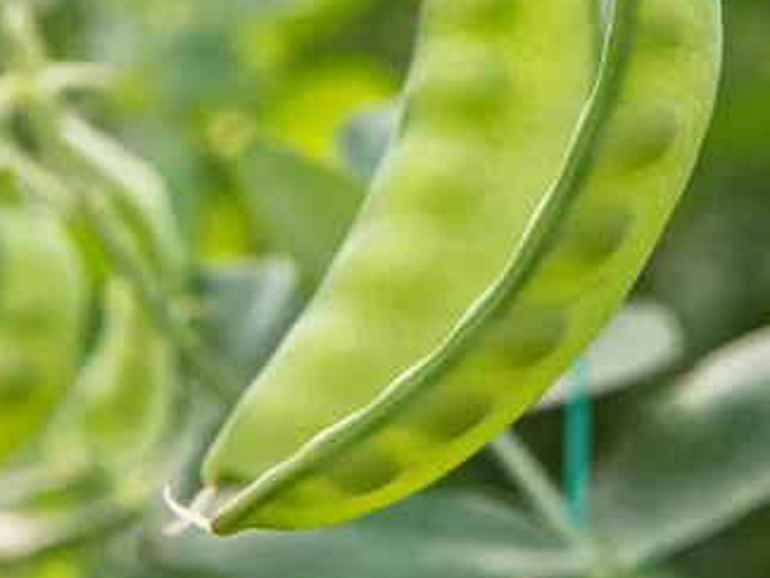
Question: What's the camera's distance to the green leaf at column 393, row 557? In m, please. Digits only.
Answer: 0.304

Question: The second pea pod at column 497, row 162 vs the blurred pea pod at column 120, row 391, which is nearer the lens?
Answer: second pea pod

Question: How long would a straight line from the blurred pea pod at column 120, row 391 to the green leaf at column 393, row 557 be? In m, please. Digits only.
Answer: 0.042

